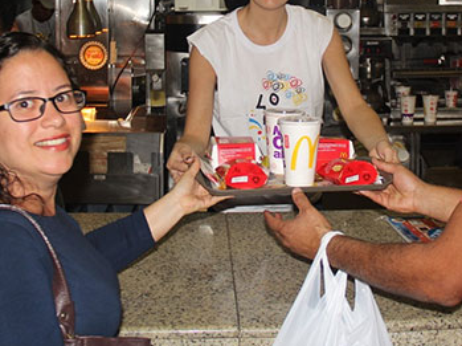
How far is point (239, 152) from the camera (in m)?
2.275
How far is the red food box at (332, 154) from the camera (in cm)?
229.1
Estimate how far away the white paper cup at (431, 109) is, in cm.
687.1
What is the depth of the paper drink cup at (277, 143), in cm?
219.7
